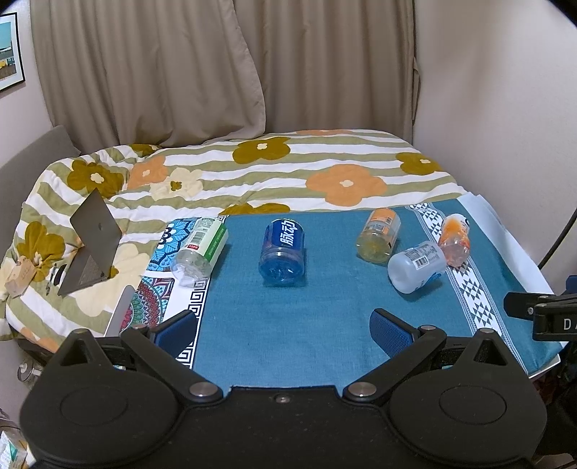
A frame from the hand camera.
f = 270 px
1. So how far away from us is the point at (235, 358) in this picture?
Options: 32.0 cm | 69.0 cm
32.0 cm
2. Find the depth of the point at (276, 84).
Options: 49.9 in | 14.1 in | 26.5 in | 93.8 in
49.9 in
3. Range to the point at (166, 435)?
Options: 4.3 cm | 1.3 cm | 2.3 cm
4.3 cm
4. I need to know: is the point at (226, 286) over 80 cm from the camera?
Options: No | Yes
No
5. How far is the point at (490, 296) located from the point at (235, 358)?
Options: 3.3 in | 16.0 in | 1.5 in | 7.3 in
16.0 in
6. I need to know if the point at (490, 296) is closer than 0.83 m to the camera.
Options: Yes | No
Yes
